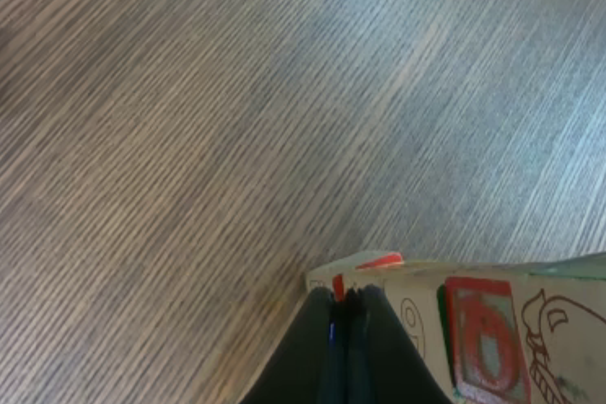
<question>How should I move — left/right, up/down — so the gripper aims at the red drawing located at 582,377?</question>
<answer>Move the gripper 0.042 m to the right and 0.009 m down.</answer>
